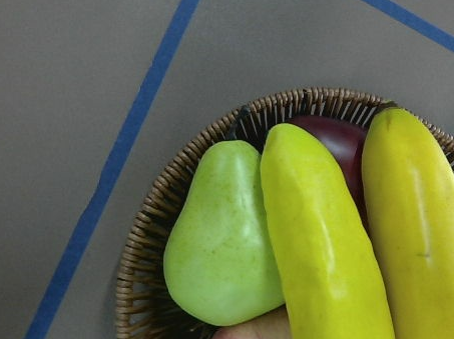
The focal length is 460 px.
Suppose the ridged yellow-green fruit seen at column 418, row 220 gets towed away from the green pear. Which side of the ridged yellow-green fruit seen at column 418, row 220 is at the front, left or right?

right

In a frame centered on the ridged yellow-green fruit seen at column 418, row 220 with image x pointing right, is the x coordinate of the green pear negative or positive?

negative

